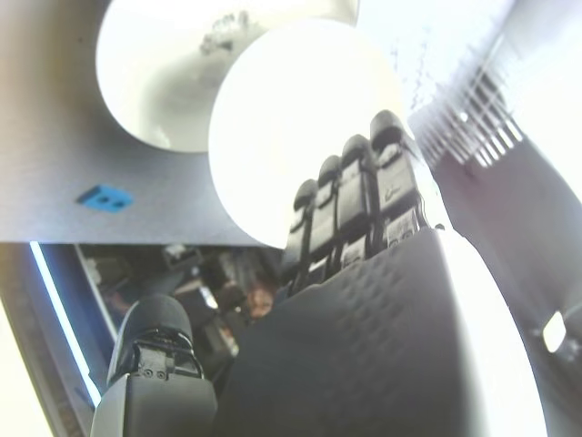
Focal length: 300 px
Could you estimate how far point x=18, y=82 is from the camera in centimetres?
16.5 cm

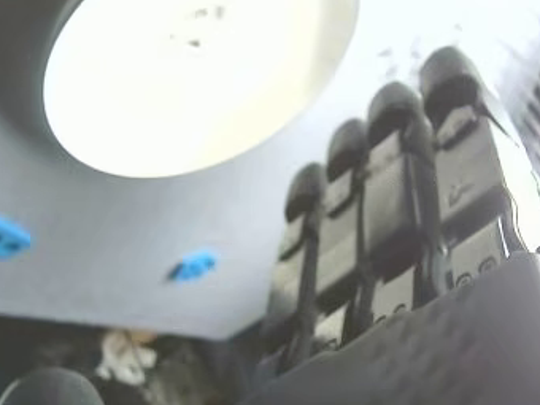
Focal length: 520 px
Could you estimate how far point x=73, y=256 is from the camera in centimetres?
46.0 cm

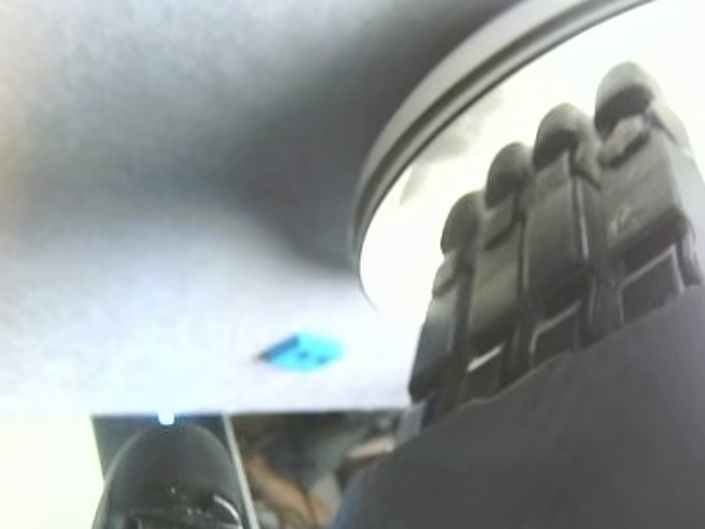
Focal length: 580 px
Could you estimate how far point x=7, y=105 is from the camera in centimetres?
15.6 cm

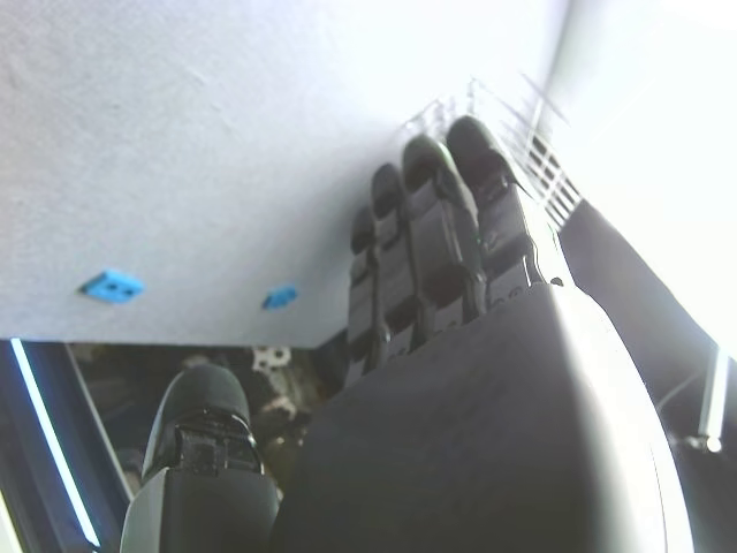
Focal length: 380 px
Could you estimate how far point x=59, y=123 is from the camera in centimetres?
20.5 cm

